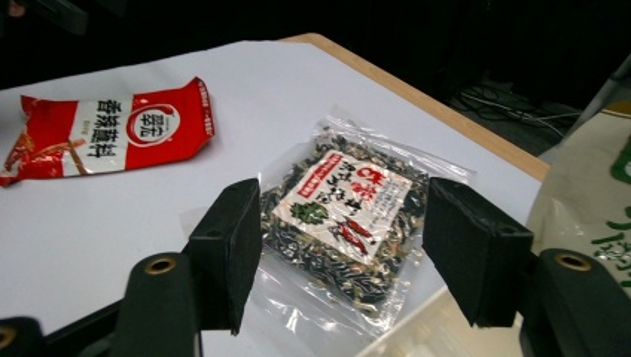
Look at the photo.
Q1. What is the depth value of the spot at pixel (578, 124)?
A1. about 142.7 cm

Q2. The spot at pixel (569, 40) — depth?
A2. about 163.9 cm

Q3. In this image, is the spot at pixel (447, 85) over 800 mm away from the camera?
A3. yes

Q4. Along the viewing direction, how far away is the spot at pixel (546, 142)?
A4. about 161.8 cm

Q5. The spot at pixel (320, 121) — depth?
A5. about 42.3 cm

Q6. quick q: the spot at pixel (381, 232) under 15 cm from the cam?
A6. no

